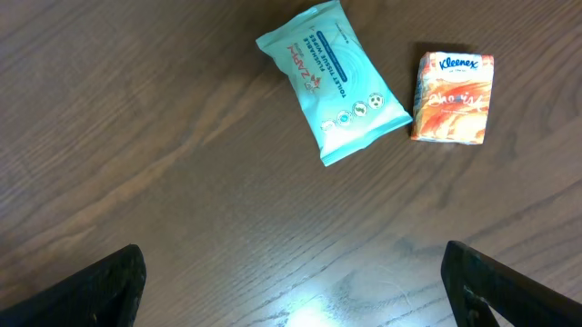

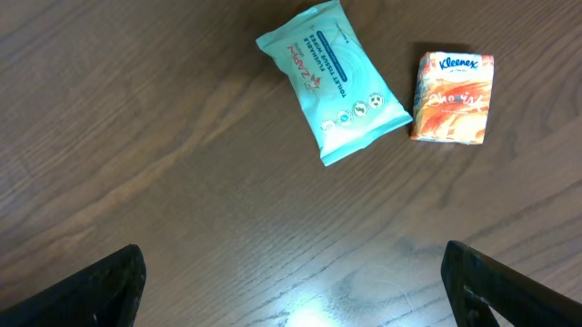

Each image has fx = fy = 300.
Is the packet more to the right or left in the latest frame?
right
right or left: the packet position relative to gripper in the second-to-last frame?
right
